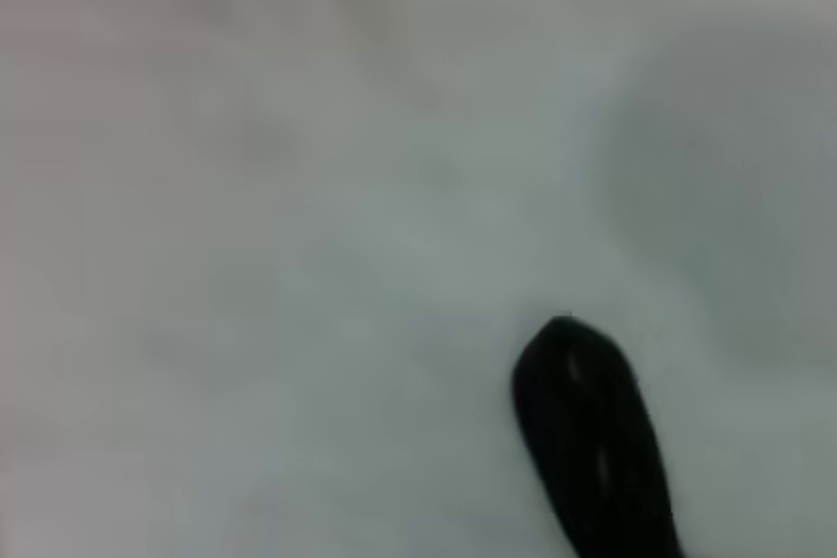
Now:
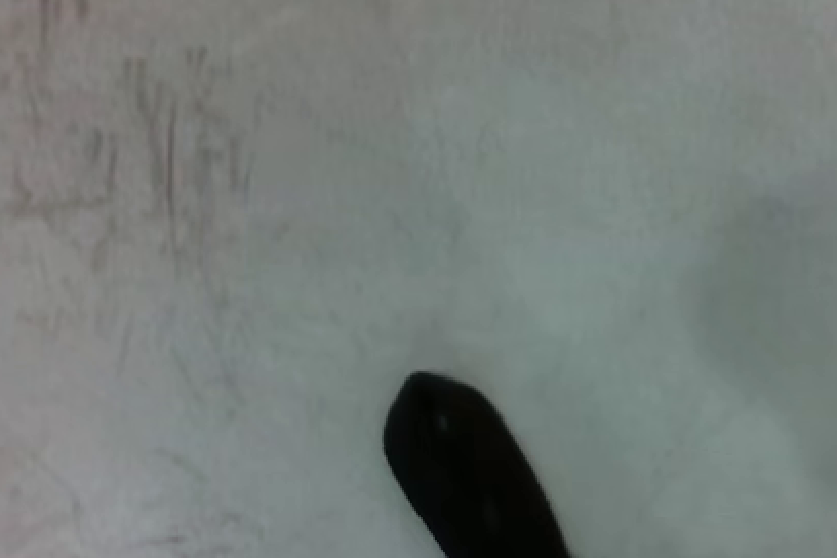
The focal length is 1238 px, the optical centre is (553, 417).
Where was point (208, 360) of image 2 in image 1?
[402, 153]
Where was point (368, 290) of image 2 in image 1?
[550, 67]
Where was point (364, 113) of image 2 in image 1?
out of view
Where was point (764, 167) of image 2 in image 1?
out of view
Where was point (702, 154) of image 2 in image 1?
out of view
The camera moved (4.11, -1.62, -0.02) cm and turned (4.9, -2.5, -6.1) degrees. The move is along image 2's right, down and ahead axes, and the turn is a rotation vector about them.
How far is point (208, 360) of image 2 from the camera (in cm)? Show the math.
In image 1: (402, 153)
Lens distortion: small
Without the rotation = (402, 153) rotated by (-4.9, 2.5, 6.1) degrees = (481, 251)
Parallax in x = 481 − 208 = 273 px
Pixels from centre = 481 − 553 = -72 px
Depth = (focal length × move right − pixels from centre × move ahead) ÷ parallax = (1238 × 4.11 − (-72) × (-0.02)) ÷ 273 = (5088.18 − 1.44) ÷ 273 = 5086.74 ÷ 273 = 18.6 cm
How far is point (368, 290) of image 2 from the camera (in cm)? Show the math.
In image 1: (550, 67)
Lens distortion: small
Without the rotation = (550, 67) rotated by (-4.9, 2.5, 6.1) degrees = (634, 183)
Parallax in x = 634 − 368 = 266 px
Pixels from centre = 634 − 553 = 81 px
Depth = (focal length × move right − pixels from centre × move ahead) ÷ parallax = (1238 × 4.11 − 81 × (-0.02)) ÷ 266 = (5088.18 − (-1.62)) ÷ 266 = 5089.8 ÷ 266 = 19.1 cm
